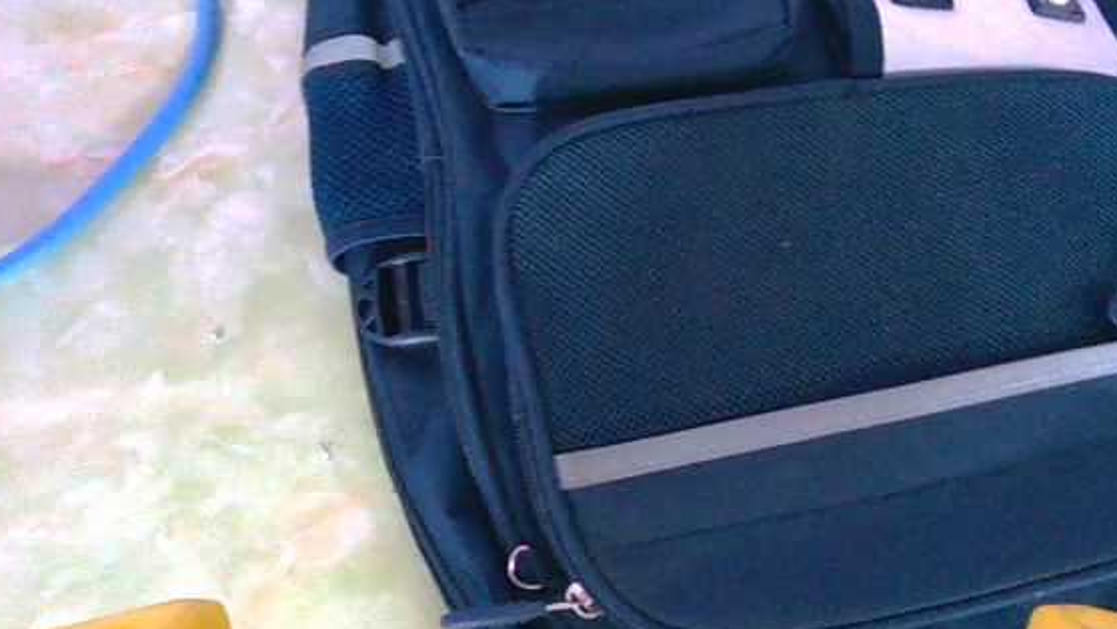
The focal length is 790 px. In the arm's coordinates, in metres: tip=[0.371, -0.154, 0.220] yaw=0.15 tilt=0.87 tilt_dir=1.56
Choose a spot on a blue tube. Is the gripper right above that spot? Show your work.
Blue tube: at (205, 21)
Going straight down, the gripper lands at: (540, 613)
Error right in the picture ≈ -0.147 m
Error up in the picture ≈ 0.234 m
Picture right, in the arm's axes = (cos(yaw), sin(yaw)) = (cos(0.15), sin(0.15)) = (0.989, 0.149)
Picture up, in the arm's axes = (-sin(yaw), cos(yaw)) = (-0.149, 0.989)
Move = error right * picture right + error up * picture up = -0.147 * (0.989, 0.149) + 0.234 * (-0.149, 0.989) = (-0.180, 0.210) m
Goal = tip + move = (0.371, -0.154) + (-0.180, 0.210) = (0.191, 0.056) m
Length of the move = sqrt((-0.180)^2 + 0.210^2) = 0.277 m
Lined up (within 0.02 m)? 0.277 >= 0.02, so no
